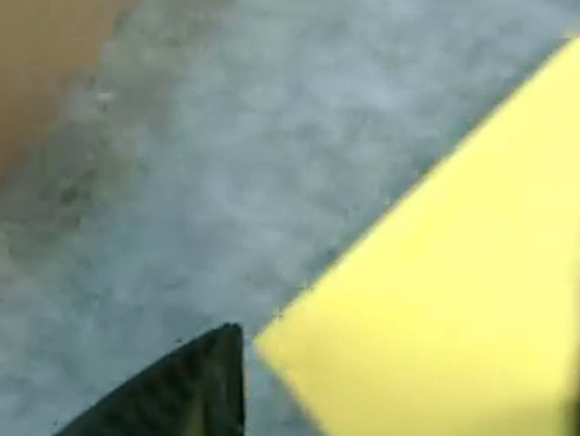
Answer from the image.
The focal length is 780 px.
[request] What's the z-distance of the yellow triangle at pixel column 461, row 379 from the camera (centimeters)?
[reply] 9.1cm.
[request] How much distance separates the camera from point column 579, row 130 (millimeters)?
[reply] 84mm.
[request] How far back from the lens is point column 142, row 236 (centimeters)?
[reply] 10.5cm.
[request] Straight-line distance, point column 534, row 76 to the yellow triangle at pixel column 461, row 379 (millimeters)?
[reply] 36mm.
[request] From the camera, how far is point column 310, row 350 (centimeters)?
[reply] 9.7cm.
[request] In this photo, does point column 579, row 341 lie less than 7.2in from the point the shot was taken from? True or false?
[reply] True.
